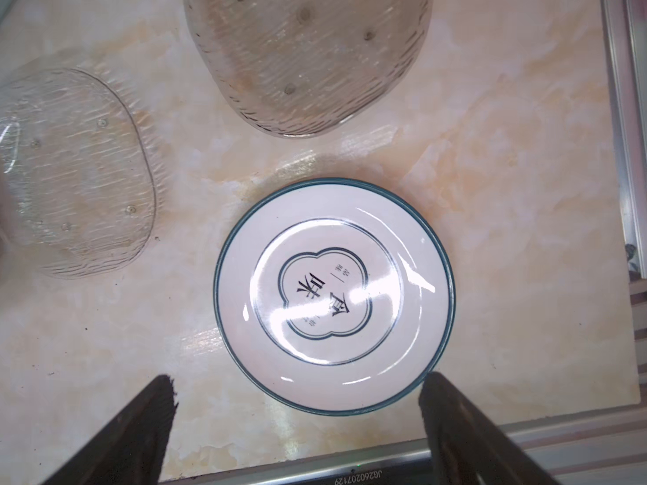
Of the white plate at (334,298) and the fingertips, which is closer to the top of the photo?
the white plate at (334,298)
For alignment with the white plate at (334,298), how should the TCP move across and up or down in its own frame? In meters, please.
right: 0.033 m / down: 0.069 m
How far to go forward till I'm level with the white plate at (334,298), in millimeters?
around 123 mm
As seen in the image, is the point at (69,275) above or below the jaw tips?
above
